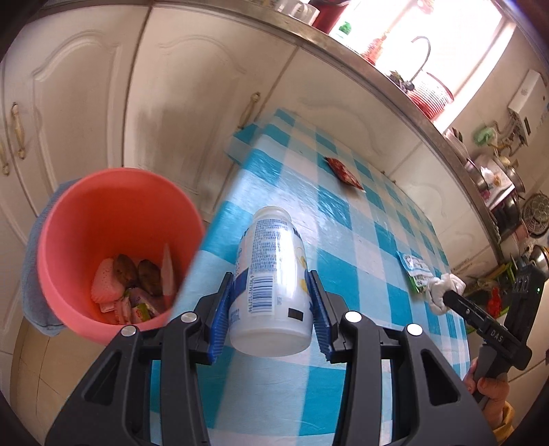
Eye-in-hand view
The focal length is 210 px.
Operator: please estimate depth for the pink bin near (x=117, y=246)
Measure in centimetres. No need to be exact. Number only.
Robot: 33
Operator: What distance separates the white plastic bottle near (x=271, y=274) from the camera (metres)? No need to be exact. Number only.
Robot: 0.09
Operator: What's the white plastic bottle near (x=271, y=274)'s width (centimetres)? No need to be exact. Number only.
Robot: 3
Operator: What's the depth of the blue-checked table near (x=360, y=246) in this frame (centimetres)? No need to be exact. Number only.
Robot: 24
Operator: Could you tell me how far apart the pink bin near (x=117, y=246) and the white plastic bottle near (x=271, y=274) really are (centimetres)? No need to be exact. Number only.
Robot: 38
